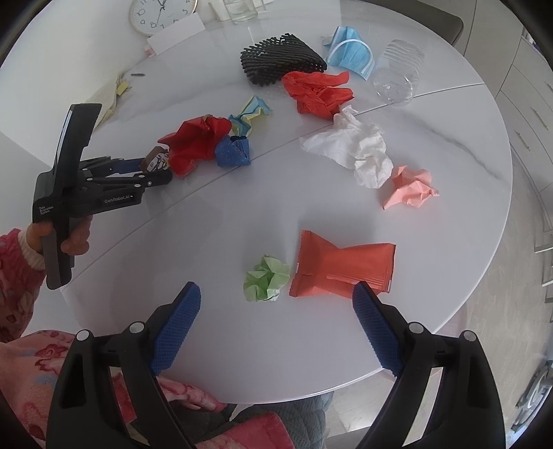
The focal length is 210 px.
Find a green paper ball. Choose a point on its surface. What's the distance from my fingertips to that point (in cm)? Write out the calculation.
Where the fingertips would meet: at (277, 286), depth ≈ 12.9 cm
Green paper ball: at (265, 279), depth ≈ 16.1 cm
Forward = object depth - fingertip depth = 16.1 - 12.9 = 3.2 cm
Right of the fingertips ≈ -0.9 cm
Down from the fingertips ≈ 0.3 cm
Total distance = sqrt(forward^2 + right^2 + down^2) = sqrt(3.2^2 + (-0.9)^2 + 0.3^2) = 3.3 cm
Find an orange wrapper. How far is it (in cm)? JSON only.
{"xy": [340, 269], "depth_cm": 15.3}
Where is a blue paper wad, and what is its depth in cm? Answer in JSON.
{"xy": [232, 152], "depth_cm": 19.6}
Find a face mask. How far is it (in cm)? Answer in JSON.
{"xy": [351, 51], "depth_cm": 22.0}
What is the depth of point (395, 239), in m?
0.171
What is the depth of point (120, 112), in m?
0.372
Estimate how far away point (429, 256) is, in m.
0.159
